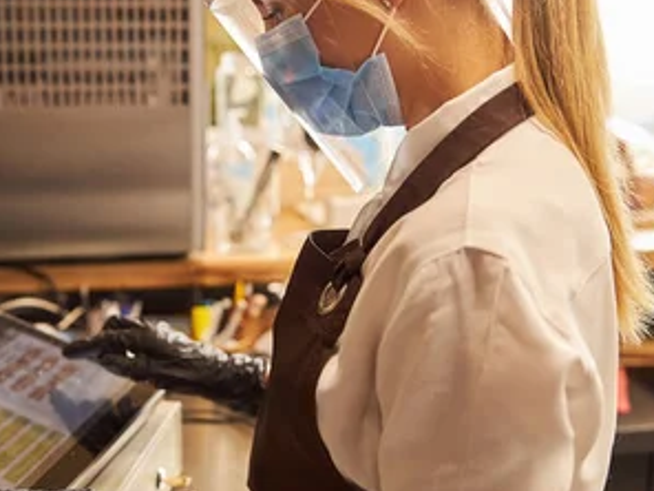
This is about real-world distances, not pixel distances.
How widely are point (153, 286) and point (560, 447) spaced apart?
105 centimetres

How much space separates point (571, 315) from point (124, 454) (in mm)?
563

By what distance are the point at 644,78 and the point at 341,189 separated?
4485 millimetres

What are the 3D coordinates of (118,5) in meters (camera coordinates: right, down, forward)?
(-0.32, -0.37, 1.52)

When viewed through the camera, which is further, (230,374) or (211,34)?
(211,34)

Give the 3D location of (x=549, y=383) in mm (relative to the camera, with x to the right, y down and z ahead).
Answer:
(151, 94, 715)

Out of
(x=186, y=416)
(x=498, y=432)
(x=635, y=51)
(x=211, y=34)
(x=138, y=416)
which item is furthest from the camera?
(x=635, y=51)

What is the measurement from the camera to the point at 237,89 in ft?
7.43

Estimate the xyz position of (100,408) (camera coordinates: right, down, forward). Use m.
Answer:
(-0.26, 0.19, 1.16)

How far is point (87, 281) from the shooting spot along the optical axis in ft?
5.33

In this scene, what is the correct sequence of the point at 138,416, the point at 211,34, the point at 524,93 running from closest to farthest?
the point at 524,93
the point at 138,416
the point at 211,34

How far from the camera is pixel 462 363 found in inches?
28.2

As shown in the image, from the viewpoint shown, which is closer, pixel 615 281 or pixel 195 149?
pixel 615 281

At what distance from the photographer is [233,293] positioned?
69.0 inches

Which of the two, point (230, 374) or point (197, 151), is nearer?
point (230, 374)

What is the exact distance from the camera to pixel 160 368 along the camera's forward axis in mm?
1261

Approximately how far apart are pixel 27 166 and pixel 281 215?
65 centimetres

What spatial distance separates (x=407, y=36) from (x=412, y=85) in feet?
0.15

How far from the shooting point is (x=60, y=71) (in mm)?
1528

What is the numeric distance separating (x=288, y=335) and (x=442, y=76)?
273mm

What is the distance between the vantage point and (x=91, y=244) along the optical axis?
1621mm

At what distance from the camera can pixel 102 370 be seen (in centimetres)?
125

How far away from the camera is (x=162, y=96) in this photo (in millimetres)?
1578
